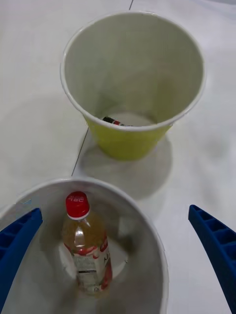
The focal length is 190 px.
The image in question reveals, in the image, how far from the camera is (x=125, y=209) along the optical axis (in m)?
0.260

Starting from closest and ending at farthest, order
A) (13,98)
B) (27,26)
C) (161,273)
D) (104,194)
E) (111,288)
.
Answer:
1. (161,273)
2. (104,194)
3. (111,288)
4. (13,98)
5. (27,26)

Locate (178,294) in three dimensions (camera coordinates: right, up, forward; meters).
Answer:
(0.124, -0.279, 0.389)

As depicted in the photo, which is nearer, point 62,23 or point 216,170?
point 216,170

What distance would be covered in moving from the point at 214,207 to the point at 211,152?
0.430 feet

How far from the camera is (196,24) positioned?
23.20 inches

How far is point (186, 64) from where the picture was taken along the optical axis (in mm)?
312

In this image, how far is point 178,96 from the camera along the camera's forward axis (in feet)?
1.165

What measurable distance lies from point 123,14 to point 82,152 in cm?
29.3

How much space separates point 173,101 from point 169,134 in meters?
0.122

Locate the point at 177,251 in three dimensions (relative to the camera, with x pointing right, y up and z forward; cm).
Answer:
(13.0, -20.1, 41.2)

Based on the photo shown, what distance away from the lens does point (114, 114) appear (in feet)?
1.659

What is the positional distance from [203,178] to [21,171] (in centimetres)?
43.6

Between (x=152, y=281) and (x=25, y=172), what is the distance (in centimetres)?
36.7

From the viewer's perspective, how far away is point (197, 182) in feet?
1.487

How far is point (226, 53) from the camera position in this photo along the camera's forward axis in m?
0.558

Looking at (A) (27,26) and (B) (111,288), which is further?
(A) (27,26)

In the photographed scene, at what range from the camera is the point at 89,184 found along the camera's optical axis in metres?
0.242

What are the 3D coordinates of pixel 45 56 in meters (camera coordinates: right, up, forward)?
(-0.211, 0.297, 0.560)

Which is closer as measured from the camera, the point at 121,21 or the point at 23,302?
the point at 23,302

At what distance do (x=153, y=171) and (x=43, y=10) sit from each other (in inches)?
24.23

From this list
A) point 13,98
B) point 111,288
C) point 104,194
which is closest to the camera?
point 104,194

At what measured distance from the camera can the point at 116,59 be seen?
37.5 centimetres
